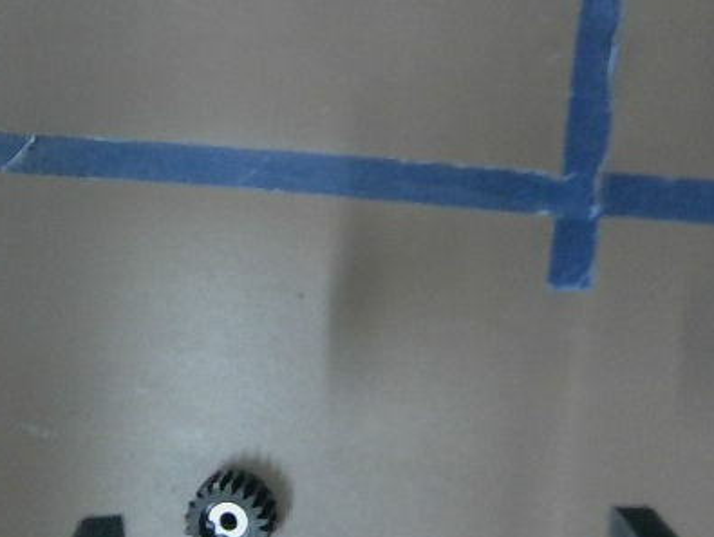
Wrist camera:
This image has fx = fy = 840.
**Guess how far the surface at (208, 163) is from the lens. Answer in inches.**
8.1 inches from the camera.

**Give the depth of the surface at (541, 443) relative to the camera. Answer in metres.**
Looks like 0.206 metres.

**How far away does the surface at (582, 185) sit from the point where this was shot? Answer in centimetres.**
It's about 19.6 centimetres away.

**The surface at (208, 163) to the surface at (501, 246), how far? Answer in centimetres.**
Roughly 7.4 centimetres.

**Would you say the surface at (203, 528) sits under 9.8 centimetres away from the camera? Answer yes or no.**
No

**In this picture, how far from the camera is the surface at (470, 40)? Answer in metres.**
It's 0.195 metres away.

